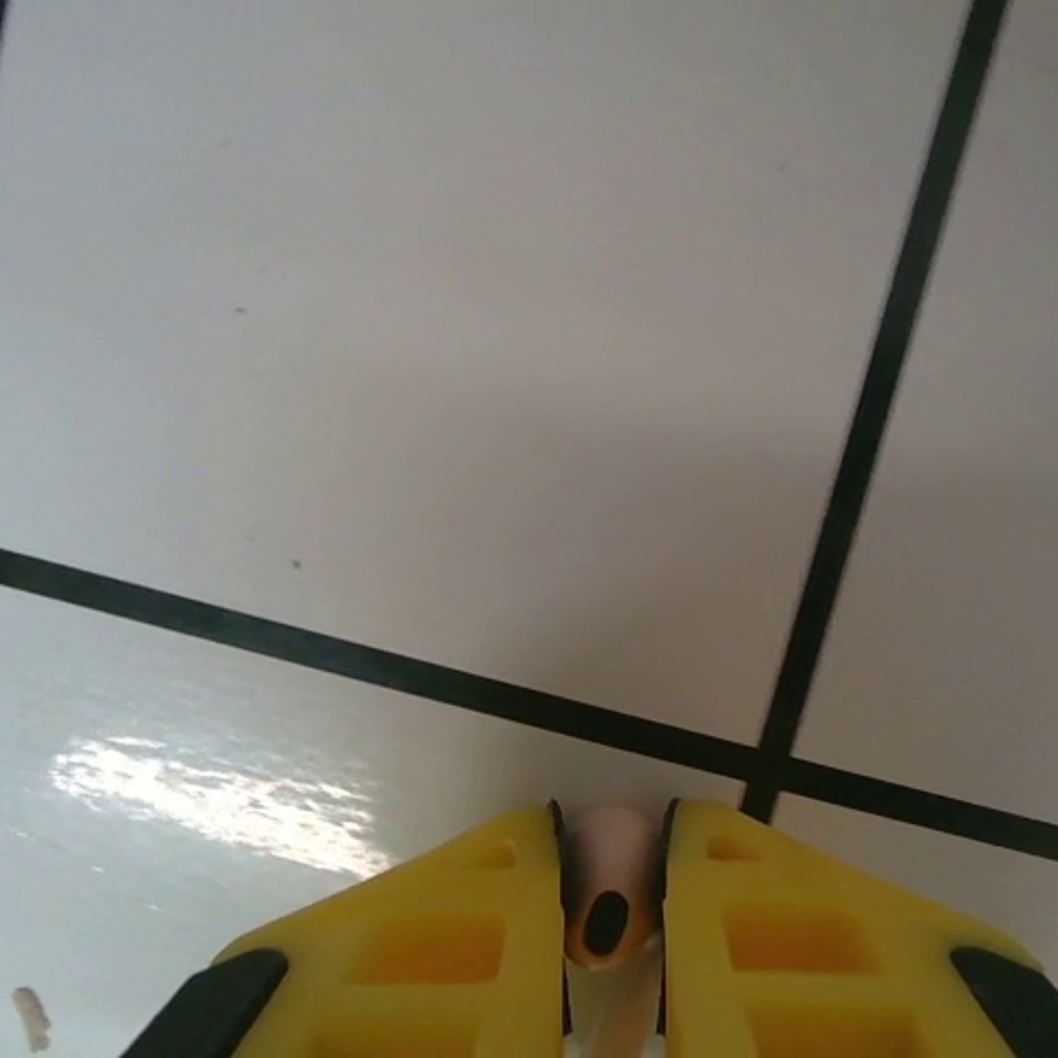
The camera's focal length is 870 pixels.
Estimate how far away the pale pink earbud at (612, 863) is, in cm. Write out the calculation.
True span ≈ 1.6 cm
Edge pixels: (612, 807), (612, 966)
Span in pixels = 966 - 807 = 159 px
Distance = focal length · true span / span in pixels = 870 · 1.6 / 159 = 8.8 cm
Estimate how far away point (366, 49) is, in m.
0.09
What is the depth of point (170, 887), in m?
0.10
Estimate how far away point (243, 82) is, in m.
0.09
